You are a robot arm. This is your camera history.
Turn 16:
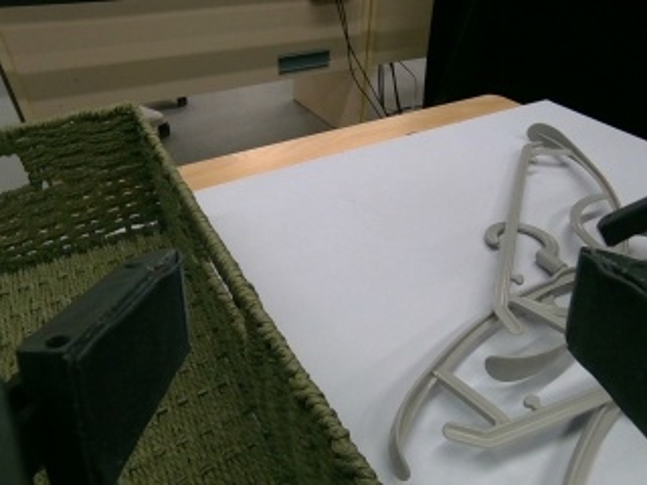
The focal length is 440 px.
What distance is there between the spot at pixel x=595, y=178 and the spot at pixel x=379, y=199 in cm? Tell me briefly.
Approximately 25.0 centimetres.

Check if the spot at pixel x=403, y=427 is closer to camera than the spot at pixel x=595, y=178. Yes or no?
Yes.

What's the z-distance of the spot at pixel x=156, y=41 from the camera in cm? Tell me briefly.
Around 129.3 centimetres.

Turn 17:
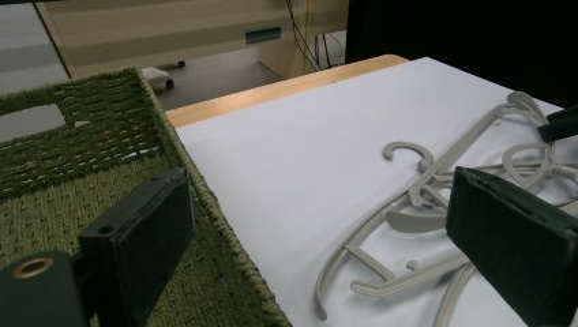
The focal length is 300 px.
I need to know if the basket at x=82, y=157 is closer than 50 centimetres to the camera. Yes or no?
Yes.

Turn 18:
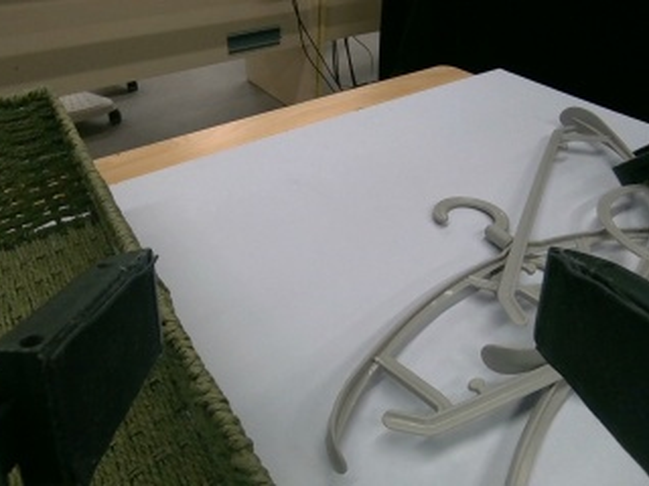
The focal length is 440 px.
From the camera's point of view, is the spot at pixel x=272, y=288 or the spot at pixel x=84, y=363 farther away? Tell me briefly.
The spot at pixel x=272, y=288.

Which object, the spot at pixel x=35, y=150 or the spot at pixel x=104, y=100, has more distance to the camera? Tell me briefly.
I'd go with the spot at pixel x=104, y=100.

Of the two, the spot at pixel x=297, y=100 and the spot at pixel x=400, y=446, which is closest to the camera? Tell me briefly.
The spot at pixel x=400, y=446 is nearer.

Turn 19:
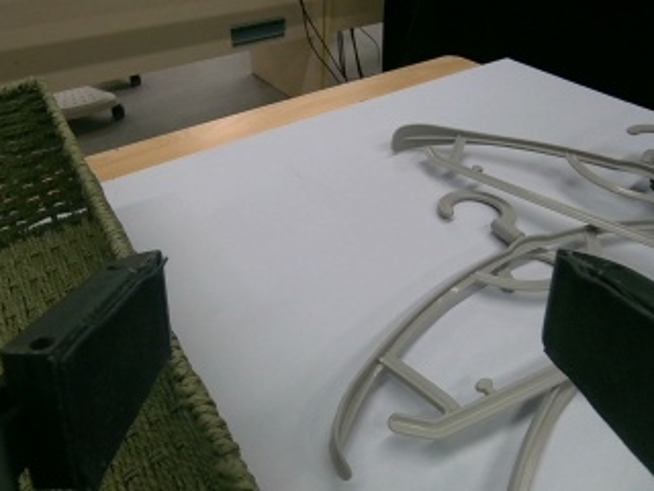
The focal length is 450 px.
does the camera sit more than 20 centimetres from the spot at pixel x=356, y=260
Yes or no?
Yes.

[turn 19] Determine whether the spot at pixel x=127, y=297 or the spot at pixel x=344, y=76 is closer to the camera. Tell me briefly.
the spot at pixel x=127, y=297

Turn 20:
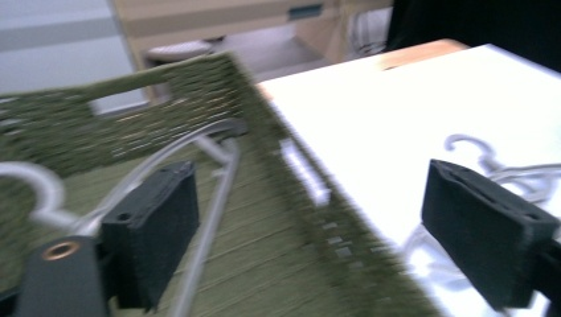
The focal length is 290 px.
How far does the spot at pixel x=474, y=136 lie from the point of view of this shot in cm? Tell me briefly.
It's roughly 42.0 centimetres from the lens.

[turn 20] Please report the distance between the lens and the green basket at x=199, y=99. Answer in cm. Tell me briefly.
Approximately 37.1 centimetres.

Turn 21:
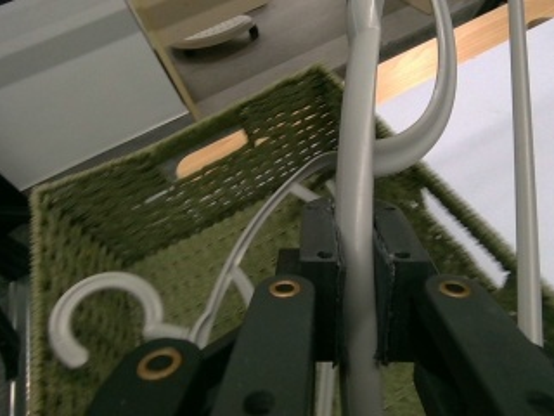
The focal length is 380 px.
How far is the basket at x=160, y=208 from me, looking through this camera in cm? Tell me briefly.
Close to 36.2 centimetres.

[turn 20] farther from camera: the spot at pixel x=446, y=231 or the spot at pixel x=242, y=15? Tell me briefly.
The spot at pixel x=242, y=15 lies farther out.

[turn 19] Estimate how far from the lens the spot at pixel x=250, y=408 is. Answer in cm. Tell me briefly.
25.0 centimetres.

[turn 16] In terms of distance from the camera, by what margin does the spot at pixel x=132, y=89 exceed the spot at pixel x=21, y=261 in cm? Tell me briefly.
About 98.6 centimetres further away.

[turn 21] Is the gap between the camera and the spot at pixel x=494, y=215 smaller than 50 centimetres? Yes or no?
Yes.

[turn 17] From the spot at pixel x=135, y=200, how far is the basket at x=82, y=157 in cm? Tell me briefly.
My estimate is 33.5 centimetres.

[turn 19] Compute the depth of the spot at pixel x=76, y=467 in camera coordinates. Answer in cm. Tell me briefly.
The camera is 6.2 centimetres from the spot at pixel x=76, y=467.

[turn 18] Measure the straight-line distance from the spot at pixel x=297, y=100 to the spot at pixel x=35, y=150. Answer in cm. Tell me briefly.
I'd say 164.0 centimetres.

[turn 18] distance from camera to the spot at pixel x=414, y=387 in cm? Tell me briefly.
About 25.4 centimetres from the camera.

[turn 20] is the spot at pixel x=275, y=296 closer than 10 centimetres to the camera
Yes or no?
No.

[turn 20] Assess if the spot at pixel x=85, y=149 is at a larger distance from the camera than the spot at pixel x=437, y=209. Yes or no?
Yes.

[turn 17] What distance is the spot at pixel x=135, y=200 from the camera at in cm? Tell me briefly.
Looks like 7.3 centimetres.

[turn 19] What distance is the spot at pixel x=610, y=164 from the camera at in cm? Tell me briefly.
About 44.4 centimetres from the camera.

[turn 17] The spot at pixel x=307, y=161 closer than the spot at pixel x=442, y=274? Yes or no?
No.

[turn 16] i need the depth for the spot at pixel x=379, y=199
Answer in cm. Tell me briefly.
That's 45.7 centimetres.

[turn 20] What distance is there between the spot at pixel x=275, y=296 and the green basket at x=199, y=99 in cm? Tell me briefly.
Roughly 25.2 centimetres in a straight line.

